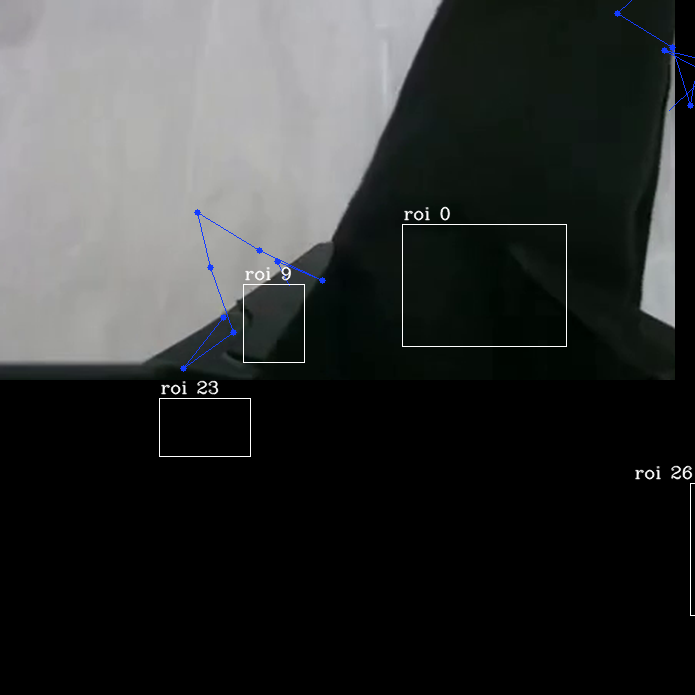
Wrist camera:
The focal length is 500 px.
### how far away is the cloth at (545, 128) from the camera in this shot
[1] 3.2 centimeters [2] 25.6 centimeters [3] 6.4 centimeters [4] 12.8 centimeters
4

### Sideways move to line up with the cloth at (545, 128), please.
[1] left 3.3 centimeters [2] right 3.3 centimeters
2

